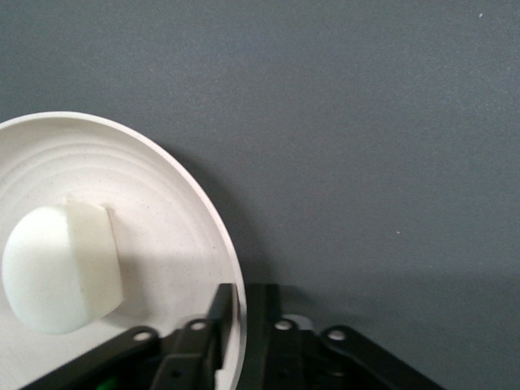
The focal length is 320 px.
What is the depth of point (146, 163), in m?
0.160
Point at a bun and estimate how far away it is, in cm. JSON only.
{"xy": [61, 268], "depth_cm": 13.7}
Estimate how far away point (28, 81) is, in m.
0.181
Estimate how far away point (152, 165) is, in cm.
16.0
